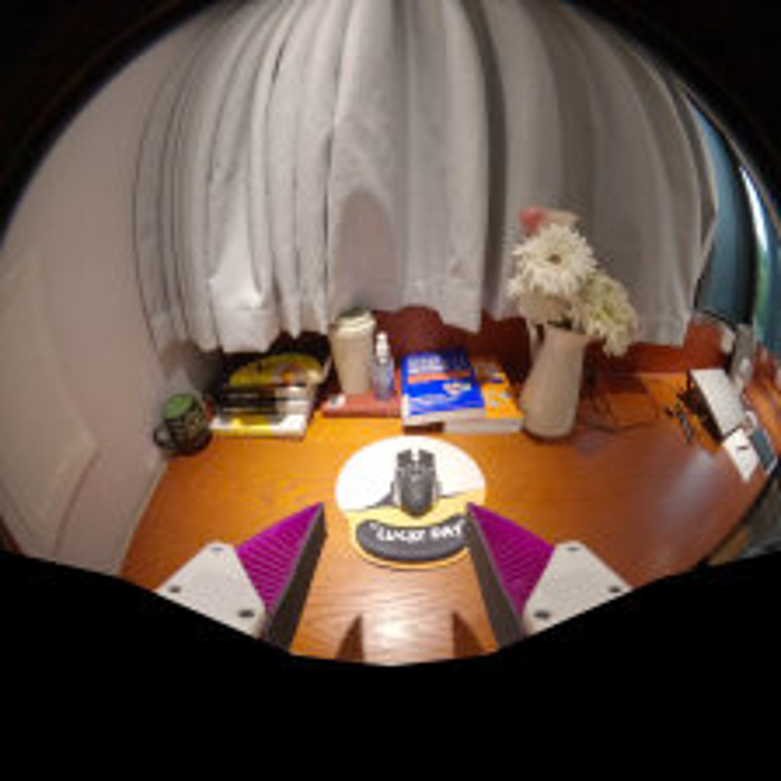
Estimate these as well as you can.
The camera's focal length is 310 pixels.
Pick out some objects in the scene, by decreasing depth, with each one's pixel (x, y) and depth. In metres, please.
1. blue book: [441, 385]; 0.582 m
2. black cable: [604, 416]; 0.557 m
3. clear spray bottle: [381, 360]; 0.550 m
4. beige travel cup: [350, 332]; 0.527 m
5. white vase: [549, 399]; 0.491 m
6. dark green mug: [186, 430]; 0.480 m
7. black computer mouse: [416, 489]; 0.407 m
8. mouse pad: [406, 500]; 0.405 m
9. white flower: [538, 308]; 0.398 m
10. pink flower: [538, 217]; 0.355 m
11. white flower: [601, 312]; 0.341 m
12. white flower: [559, 259]; 0.337 m

